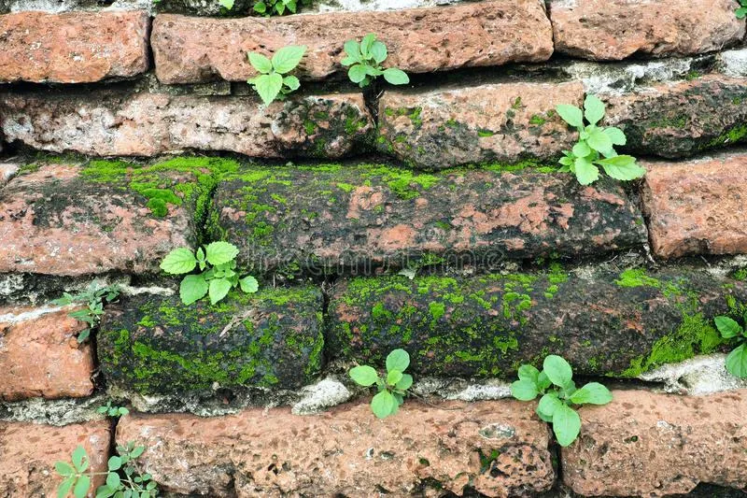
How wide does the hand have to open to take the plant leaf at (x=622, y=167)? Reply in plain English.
Just about 13 mm.
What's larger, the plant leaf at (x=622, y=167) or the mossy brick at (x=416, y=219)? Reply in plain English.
The mossy brick comes out bigger.
